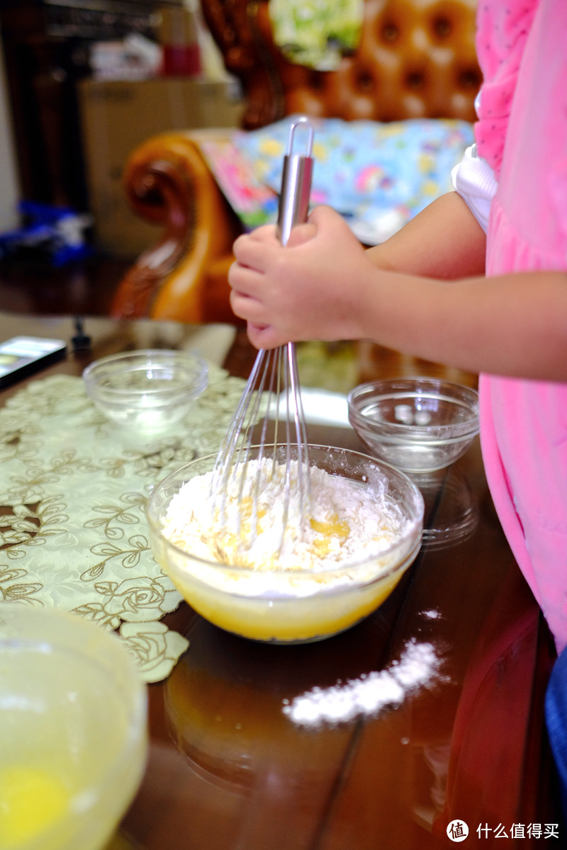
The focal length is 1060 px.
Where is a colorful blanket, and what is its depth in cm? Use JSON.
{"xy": [345, 168], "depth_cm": 209.2}
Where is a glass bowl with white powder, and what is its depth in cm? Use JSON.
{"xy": [291, 559], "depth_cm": 61.8}
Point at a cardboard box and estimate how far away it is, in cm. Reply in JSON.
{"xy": [132, 127], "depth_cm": 334.8}
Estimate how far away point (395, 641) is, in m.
0.637
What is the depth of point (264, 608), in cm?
58.6
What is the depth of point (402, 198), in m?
2.055
